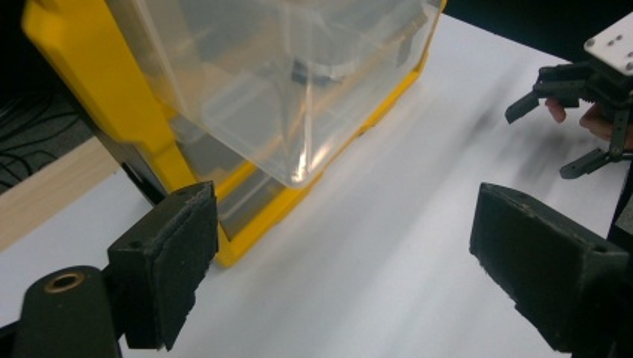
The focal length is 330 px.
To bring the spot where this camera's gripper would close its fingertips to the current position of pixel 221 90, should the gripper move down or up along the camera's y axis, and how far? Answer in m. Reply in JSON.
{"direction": "up", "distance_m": 0.044}

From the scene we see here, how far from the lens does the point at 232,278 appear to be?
1.084ft

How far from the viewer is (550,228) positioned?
7.0 cm

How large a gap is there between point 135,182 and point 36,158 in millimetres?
1282

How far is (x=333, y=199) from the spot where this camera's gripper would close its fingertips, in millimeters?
272

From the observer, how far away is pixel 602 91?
34.1 centimetres

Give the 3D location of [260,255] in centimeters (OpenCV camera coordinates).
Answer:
(-6.0, 8.1, 34.4)

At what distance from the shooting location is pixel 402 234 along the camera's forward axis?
1.191 feet

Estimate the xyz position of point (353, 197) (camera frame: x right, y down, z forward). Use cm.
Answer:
(4.3, 2.2, 38.7)

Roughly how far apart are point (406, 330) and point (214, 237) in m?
0.276

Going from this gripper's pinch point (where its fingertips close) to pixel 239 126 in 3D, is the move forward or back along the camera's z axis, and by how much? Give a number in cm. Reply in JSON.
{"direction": "forward", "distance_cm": 2.7}

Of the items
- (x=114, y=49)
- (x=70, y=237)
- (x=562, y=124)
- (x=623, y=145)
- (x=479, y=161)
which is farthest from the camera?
(x=562, y=124)

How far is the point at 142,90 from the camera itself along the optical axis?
0.481 ft

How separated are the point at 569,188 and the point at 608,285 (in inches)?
16.82

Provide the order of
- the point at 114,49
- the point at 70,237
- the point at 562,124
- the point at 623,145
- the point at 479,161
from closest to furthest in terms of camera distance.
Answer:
1. the point at 114,49
2. the point at 623,145
3. the point at 70,237
4. the point at 479,161
5. the point at 562,124

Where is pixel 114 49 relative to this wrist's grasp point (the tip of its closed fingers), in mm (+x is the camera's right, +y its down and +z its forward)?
(-89, -58, 13)

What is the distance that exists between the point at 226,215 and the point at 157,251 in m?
0.210

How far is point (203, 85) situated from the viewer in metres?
0.139

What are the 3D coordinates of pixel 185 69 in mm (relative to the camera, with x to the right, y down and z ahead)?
(-56, -47, 137)

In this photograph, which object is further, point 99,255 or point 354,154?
point 354,154

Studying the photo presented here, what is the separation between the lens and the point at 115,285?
0.063 meters

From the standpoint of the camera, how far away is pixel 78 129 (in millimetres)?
1284

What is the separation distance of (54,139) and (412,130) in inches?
55.39

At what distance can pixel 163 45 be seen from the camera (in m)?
0.132

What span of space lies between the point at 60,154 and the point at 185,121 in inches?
53.87

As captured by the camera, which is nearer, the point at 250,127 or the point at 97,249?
the point at 250,127

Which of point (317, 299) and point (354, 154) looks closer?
point (317, 299)
